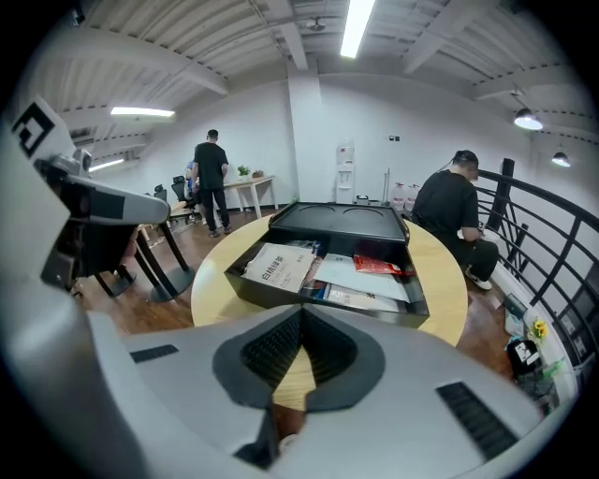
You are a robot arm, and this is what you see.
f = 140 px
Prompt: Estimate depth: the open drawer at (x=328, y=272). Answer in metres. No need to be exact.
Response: The camera is 0.2 metres from the open drawer at (x=328, y=272).

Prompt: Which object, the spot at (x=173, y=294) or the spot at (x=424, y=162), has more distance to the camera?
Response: The farther one is the spot at (x=424, y=162).

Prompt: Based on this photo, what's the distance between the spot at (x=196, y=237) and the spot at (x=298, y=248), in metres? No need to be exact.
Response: Best guess: 2.8 metres.

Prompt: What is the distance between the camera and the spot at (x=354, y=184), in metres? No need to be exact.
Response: Estimated at 2.5 metres.

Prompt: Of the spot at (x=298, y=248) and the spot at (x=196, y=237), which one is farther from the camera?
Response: The spot at (x=196, y=237) is deeper.

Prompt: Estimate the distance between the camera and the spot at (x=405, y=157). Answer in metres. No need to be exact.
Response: Somewhere near 2.1 metres.

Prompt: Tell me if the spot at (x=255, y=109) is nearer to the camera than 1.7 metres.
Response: no

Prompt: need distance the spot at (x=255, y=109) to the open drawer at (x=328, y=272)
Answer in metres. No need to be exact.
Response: Looks like 3.4 metres.

